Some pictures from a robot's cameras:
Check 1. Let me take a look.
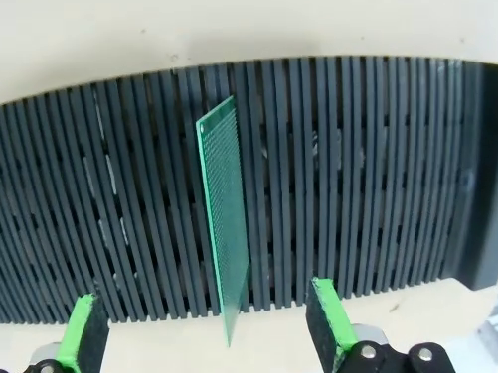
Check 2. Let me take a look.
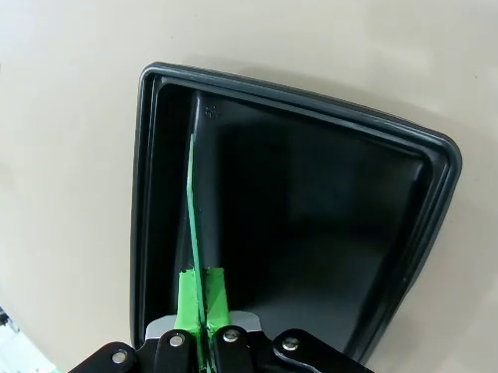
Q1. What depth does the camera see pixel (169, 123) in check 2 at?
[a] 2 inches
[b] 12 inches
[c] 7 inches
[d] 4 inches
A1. c

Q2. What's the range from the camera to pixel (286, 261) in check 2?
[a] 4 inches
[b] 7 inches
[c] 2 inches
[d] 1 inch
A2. b

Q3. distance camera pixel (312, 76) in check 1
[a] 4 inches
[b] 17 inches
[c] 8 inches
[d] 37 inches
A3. c

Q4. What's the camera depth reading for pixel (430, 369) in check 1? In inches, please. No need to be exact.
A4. 3 inches

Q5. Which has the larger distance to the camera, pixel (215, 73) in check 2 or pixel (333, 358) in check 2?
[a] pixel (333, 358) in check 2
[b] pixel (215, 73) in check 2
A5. b

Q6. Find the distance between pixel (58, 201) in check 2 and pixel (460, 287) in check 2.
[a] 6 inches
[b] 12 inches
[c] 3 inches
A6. b

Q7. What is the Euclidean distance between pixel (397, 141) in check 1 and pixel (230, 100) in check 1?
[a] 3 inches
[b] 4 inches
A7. b

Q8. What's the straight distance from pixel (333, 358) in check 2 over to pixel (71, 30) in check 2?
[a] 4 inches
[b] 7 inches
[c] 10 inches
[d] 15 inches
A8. c

